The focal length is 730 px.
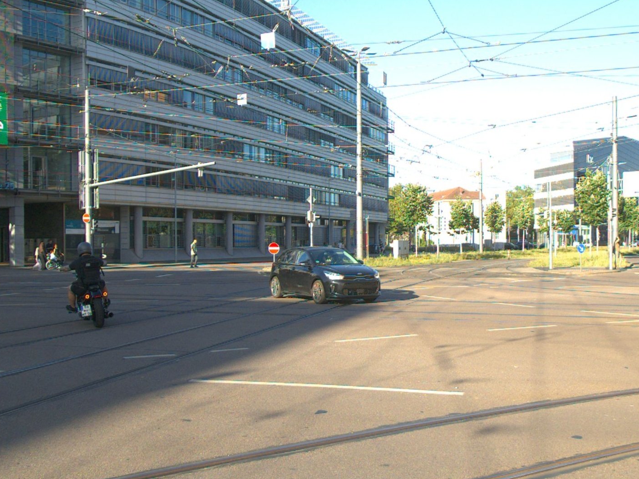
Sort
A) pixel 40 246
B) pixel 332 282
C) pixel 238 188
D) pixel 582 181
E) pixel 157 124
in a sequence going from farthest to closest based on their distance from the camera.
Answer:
pixel 238 188 → pixel 157 124 → pixel 582 181 → pixel 40 246 → pixel 332 282

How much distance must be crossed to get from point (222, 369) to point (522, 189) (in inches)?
2119

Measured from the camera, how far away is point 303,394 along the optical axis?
7.43 m

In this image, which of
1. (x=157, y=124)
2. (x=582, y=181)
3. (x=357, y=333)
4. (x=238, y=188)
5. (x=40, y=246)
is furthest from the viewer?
(x=238, y=188)

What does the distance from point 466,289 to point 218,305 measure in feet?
28.9

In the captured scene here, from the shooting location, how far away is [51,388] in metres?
8.13

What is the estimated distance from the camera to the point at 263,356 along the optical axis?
1011 centimetres

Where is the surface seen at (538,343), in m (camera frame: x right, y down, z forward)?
(3.27, 1.49, 10.87)

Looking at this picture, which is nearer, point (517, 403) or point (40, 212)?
point (517, 403)

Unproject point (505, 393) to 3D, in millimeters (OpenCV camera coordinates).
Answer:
(1889, 1495, 7395)

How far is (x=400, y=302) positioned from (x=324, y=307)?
223 cm

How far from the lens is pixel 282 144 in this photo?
250ft

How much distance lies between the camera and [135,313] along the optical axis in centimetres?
1679

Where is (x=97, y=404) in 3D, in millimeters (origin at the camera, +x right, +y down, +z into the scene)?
(-2162, 1529, 7202)

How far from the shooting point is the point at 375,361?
9.48 meters

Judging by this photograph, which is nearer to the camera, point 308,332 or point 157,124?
point 308,332

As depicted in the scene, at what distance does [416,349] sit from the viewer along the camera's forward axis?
10519 millimetres

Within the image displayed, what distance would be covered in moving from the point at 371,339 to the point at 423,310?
17.3 ft

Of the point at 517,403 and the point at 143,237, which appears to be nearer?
the point at 517,403

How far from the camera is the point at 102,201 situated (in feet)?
177

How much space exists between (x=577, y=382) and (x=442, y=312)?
821 cm

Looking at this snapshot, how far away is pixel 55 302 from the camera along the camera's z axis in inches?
814

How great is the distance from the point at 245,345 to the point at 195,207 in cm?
5259
